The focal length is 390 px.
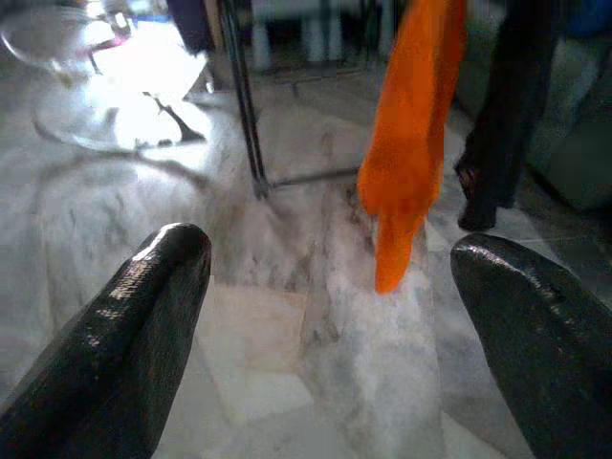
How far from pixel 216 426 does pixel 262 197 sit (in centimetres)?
65.0

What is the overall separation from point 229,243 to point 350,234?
1.112ft

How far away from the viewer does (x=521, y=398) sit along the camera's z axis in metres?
0.073

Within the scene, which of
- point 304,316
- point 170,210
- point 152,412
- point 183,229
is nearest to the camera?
point 152,412

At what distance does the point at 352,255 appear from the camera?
1.042 m

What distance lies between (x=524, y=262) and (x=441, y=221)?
1.097 metres

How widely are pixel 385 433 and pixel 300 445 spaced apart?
6.55 inches

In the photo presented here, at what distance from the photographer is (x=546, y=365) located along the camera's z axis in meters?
0.067

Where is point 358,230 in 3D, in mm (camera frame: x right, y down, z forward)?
(139, 7, 1101)

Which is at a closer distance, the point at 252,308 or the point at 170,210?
the point at 252,308

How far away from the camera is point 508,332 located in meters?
0.078

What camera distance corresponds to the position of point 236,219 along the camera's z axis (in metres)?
1.142

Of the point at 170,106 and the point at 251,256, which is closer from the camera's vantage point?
the point at 251,256

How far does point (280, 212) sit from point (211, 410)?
0.568m

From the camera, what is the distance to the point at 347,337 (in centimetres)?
88.6

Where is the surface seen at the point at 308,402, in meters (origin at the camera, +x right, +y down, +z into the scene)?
(-0.001, 0.356, 0.795)

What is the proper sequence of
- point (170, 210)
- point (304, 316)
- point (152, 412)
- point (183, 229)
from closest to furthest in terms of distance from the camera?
point (152, 412) < point (183, 229) < point (304, 316) < point (170, 210)

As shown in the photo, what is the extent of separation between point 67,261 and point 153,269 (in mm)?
1163

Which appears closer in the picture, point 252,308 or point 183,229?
point 183,229

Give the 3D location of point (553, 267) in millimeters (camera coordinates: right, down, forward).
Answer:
(48, 8, 76)

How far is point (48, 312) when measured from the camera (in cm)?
94.5

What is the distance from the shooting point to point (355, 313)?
0.926 metres

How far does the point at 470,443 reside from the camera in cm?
74.2
